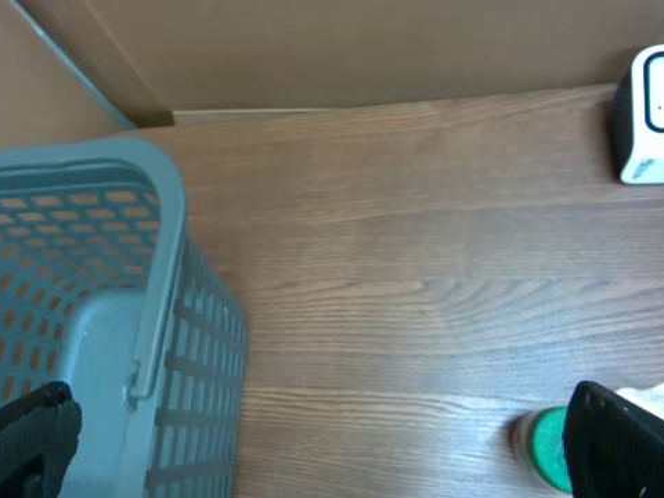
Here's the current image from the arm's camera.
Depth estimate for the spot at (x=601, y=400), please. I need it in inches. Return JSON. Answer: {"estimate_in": 3.3}
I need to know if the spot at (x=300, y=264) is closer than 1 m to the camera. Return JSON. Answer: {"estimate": true}
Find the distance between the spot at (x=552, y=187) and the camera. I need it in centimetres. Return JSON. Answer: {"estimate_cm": 54.0}
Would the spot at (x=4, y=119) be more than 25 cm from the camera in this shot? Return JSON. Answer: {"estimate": true}
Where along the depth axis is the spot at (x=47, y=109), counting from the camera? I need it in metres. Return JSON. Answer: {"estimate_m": 0.603}
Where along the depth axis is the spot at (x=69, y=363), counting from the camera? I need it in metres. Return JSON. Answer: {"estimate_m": 0.539}
